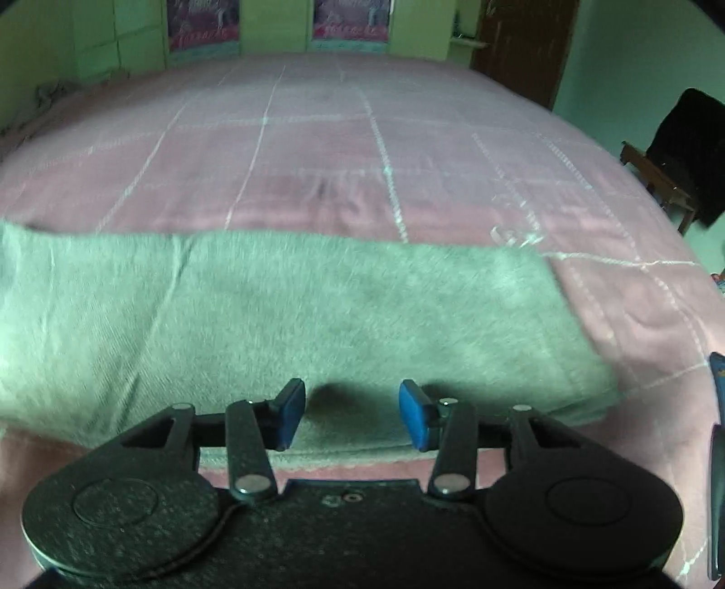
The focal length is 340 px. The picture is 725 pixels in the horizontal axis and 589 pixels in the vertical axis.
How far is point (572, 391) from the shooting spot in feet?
0.575

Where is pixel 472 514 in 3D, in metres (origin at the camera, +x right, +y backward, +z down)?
(0.020, -0.049, 0.036)

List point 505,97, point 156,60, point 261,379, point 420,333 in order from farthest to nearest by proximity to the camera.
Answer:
point 156,60, point 505,97, point 420,333, point 261,379

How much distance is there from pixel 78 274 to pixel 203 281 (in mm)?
118

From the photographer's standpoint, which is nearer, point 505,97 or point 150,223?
point 150,223

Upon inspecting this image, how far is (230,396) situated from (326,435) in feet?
0.170

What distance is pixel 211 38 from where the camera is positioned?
119.7 cm

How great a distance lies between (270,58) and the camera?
0.787 metres

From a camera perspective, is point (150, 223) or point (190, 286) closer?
point (190, 286)

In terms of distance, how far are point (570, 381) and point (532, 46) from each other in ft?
9.562

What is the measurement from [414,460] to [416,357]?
0.189 feet

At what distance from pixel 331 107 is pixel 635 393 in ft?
1.675

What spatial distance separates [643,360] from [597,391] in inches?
3.19

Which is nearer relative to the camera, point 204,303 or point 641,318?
point 204,303

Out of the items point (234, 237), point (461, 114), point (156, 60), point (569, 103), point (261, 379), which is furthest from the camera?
point (569, 103)

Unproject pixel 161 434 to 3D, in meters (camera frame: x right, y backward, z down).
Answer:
(-0.053, -0.074, 0.034)

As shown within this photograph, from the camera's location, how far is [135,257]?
206 millimetres

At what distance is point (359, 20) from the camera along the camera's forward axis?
128.0 centimetres

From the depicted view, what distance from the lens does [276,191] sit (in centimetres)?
28.2

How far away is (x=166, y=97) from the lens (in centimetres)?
50.0

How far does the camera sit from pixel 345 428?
0.154m

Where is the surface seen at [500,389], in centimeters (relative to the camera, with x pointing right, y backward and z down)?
(8.0, -17.5, 4.6)

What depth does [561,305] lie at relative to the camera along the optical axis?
0.220m
